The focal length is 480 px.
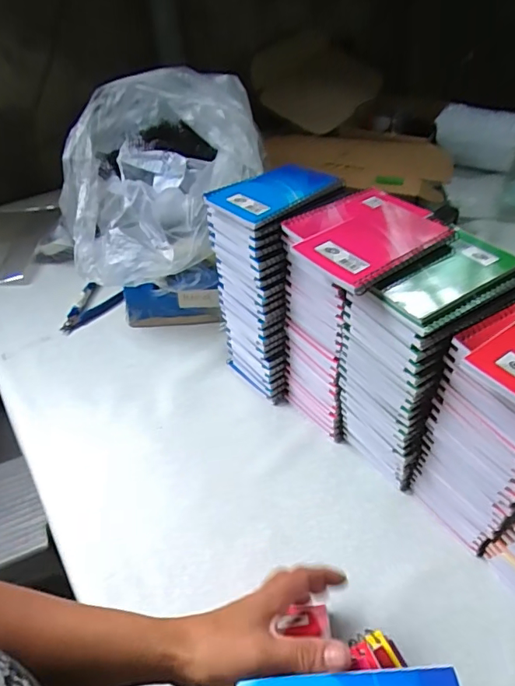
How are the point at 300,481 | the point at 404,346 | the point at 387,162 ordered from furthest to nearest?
the point at 387,162 > the point at 300,481 > the point at 404,346

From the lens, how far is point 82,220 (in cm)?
69.2

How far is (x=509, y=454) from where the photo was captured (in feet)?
1.179

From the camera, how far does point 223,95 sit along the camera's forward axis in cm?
71.3

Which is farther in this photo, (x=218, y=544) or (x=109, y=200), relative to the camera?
(x=109, y=200)

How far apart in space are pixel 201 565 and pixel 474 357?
1.056 feet

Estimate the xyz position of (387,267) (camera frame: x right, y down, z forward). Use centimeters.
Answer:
(11.0, -6.4, 40.4)

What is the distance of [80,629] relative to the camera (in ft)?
1.041

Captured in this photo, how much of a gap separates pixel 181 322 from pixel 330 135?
2.043 ft

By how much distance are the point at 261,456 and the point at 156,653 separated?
265 millimetres

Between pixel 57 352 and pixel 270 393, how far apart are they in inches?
12.83

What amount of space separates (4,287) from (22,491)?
433 mm

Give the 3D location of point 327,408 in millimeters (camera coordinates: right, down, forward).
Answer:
(81, 75, 547)

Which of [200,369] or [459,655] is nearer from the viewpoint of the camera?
[459,655]

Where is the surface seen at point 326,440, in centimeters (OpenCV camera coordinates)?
(8.2, 11.6, 56.7)

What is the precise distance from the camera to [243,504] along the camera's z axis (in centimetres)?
51.4

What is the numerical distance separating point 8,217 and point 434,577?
100.2 cm

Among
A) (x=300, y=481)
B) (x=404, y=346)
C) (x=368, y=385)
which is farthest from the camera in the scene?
(x=300, y=481)

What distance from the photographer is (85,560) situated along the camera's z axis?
0.477 meters

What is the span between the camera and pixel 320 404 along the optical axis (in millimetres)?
555

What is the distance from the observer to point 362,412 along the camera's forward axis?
1.623 ft

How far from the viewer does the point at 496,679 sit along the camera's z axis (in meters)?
0.393

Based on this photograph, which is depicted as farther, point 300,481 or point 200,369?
point 200,369
